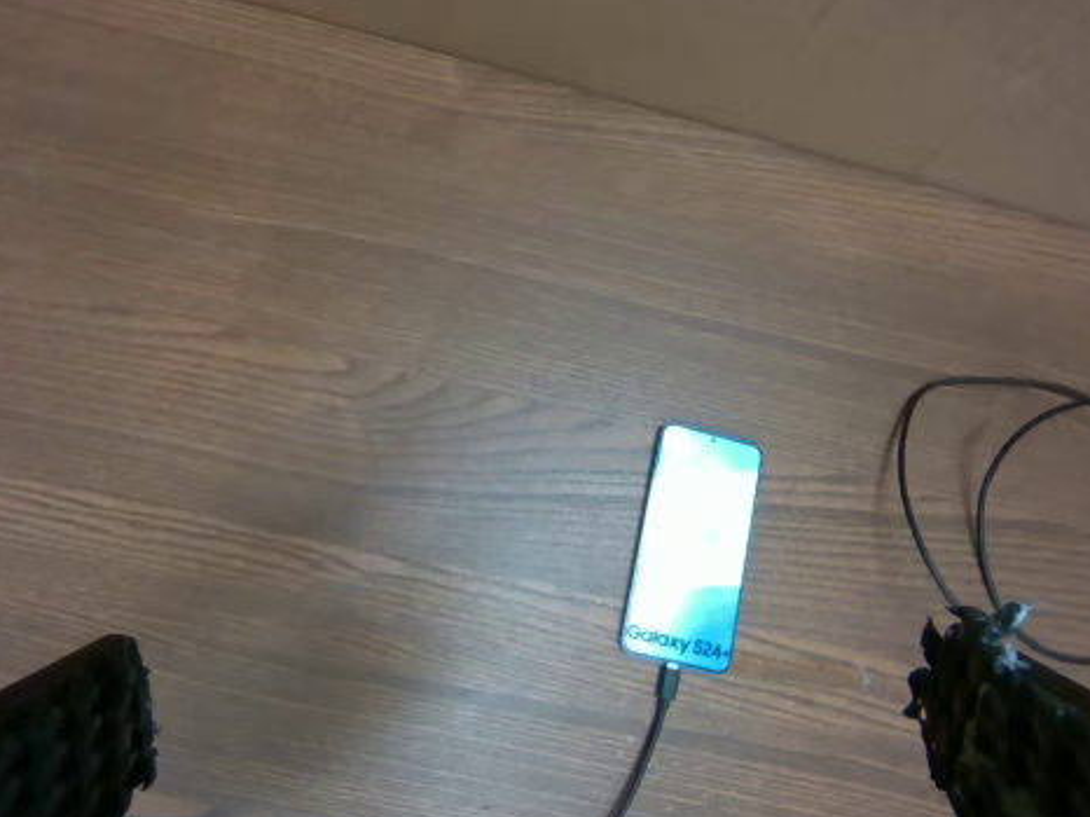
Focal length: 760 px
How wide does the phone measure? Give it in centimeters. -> 7.5 centimeters
